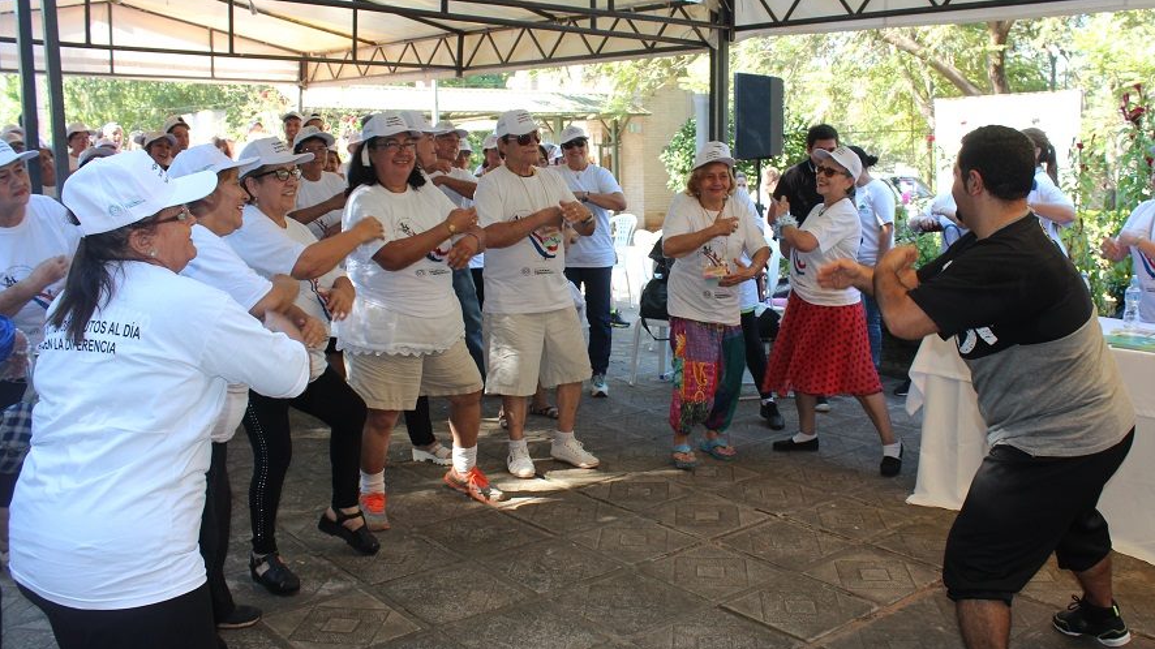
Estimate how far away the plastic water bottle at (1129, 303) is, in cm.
520.3
